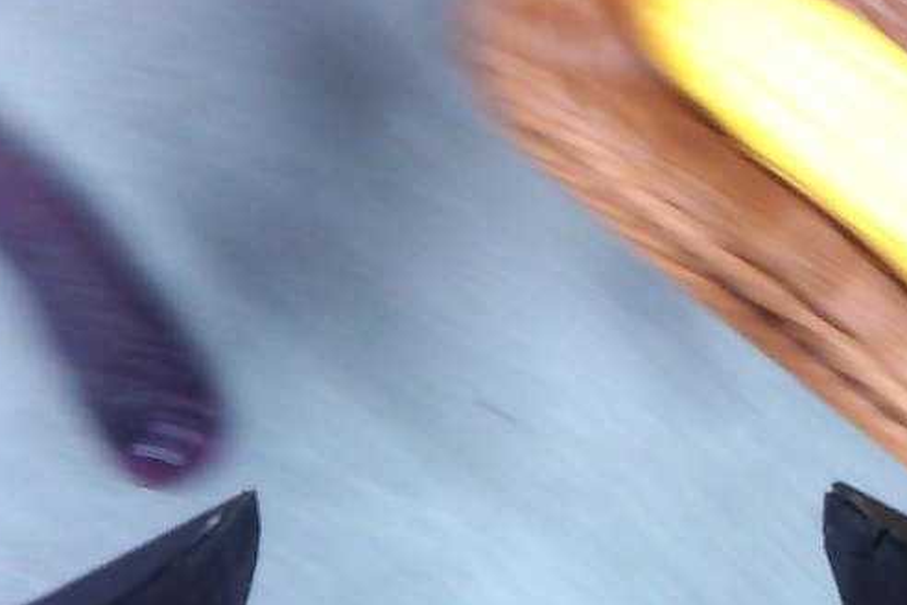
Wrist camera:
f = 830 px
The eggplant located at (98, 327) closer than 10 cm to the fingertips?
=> no
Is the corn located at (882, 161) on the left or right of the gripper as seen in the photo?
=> right
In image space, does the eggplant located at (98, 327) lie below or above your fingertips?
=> above
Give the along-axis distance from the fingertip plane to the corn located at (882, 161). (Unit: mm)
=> 97 mm
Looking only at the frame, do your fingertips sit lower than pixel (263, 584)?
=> no
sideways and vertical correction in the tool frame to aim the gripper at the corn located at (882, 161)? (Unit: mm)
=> right 84 mm; up 42 mm
